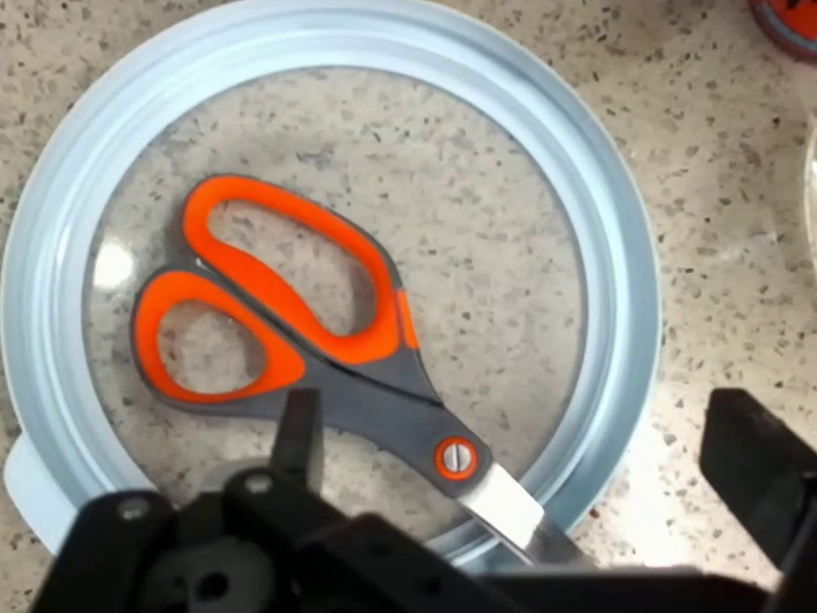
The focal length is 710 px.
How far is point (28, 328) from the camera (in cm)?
20.7
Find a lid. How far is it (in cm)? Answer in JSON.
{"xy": [370, 104], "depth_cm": 22.5}
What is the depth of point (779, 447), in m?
0.131
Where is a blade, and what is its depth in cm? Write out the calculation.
Location: (499, 502)
Edge pixels: (509, 547), (544, 510)
Apparent size = √((544 − 509)² + (547 − 510)²) = 51 px
Actual size ≈ 1.4 cm
Distance = focal length × actual size ÷ apparent size = 710 × 1.4 ÷ 51 = 19.5 cm
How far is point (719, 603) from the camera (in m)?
0.091
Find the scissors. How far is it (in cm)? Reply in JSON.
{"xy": [362, 367], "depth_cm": 20.5}
